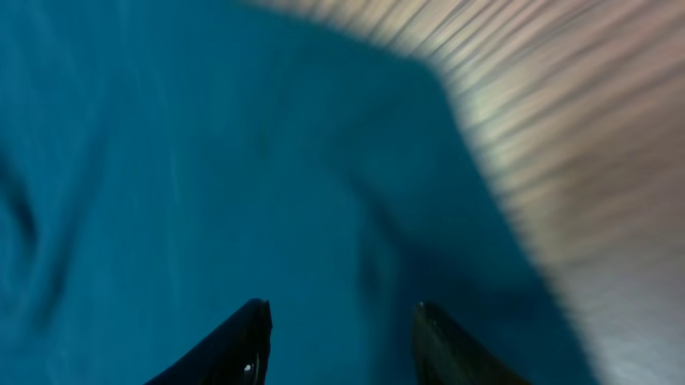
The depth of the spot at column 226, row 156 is 7.3 in.
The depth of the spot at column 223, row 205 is 7.4 in.
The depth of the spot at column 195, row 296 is 8.1 in.
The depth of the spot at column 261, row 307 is 3.5 in.
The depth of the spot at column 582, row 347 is 5.0 in.
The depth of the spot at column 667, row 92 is 4.3 in.
